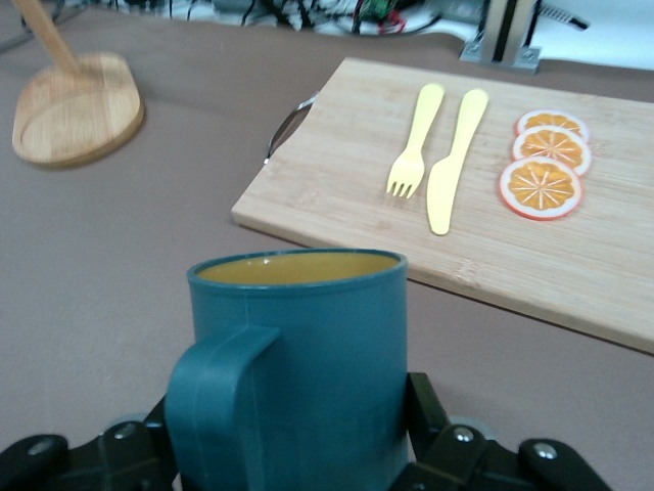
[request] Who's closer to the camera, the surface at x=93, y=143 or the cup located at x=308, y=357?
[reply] Closer: the cup located at x=308, y=357
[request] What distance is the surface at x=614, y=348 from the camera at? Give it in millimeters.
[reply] 241 millimeters from the camera.
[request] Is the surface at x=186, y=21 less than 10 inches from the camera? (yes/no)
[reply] no
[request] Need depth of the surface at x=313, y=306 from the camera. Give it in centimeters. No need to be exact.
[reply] It's roughly 11 centimeters from the lens.
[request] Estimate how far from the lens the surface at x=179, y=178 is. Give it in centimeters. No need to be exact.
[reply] About 37 centimeters.
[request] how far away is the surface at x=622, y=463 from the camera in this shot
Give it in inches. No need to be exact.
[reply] It's 8 inches away.
